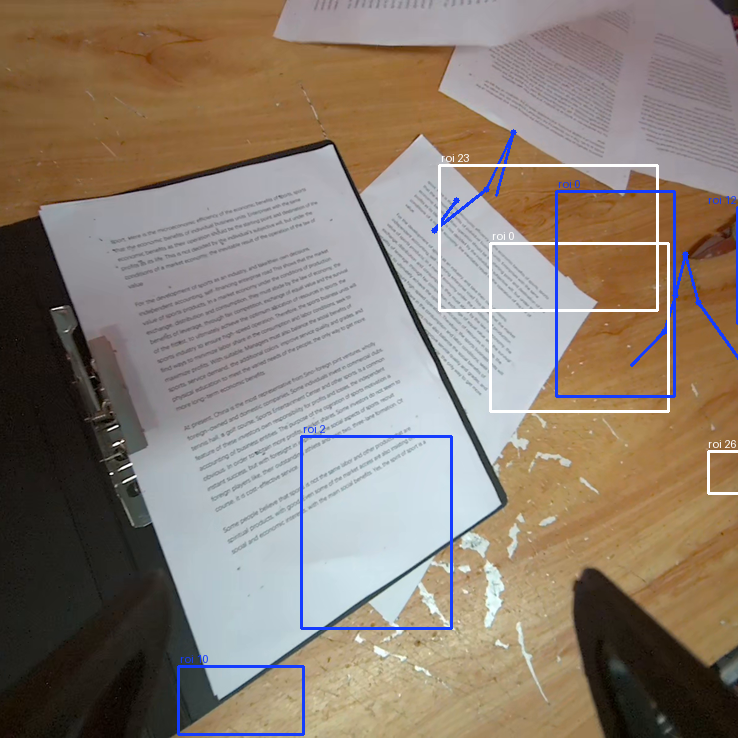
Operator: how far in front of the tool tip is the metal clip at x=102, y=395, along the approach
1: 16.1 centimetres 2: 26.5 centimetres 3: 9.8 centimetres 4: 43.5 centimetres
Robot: 1: 16.1 centimetres
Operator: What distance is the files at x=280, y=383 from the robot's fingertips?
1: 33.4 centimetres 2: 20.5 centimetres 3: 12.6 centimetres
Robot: 2: 20.5 centimetres
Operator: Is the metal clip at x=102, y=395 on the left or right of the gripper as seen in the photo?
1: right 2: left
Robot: 2: left
